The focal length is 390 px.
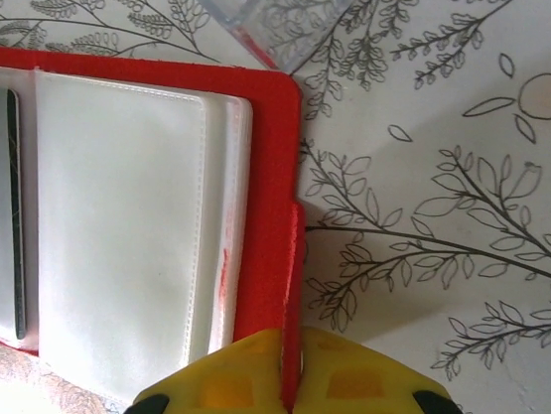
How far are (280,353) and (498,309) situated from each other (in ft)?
0.16

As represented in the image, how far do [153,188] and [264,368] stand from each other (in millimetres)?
56

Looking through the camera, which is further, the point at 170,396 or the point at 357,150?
the point at 357,150

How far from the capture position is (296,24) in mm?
89

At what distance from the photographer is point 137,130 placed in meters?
0.10

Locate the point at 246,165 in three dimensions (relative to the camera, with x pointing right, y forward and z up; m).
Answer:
(-0.007, 0.096, 0.010)

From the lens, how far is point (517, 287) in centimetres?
8.0

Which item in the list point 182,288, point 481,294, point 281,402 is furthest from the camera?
point 182,288

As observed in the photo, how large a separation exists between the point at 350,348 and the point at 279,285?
0.089ft

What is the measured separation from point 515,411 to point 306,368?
5.2 cm

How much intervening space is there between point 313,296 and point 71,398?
0.355ft

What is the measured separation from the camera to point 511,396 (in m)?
0.09

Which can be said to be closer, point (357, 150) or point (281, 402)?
point (281, 402)

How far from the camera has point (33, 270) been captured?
0.13 meters

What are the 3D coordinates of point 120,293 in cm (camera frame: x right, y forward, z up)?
(-4.6, 11.5, -2.5)

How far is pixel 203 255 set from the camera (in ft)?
0.34

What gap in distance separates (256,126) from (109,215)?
51mm

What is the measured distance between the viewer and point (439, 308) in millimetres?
87

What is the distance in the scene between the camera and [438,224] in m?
0.08

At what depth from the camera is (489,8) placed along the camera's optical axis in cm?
7.3

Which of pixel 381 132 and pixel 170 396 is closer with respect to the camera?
pixel 170 396

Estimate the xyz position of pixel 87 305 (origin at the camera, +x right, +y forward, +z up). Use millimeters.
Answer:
(-58, 121, -30)

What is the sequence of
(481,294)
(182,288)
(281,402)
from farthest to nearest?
1. (182,288)
2. (481,294)
3. (281,402)
